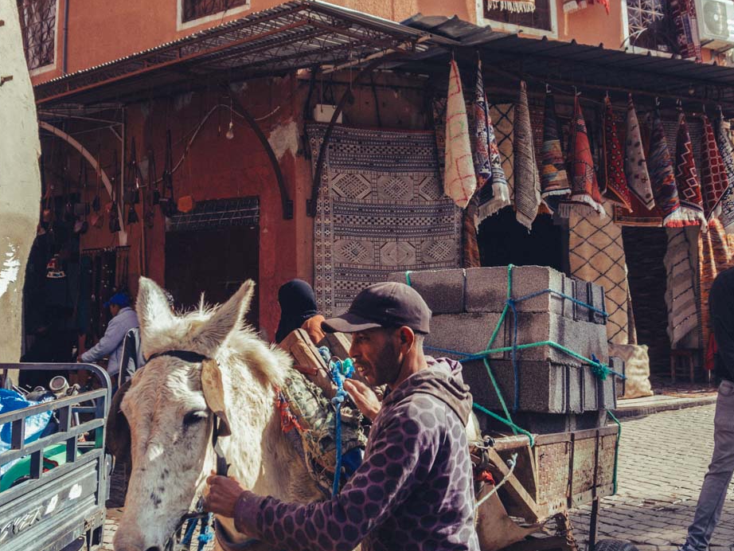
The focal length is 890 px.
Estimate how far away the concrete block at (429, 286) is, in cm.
437.1
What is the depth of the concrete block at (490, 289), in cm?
427.3
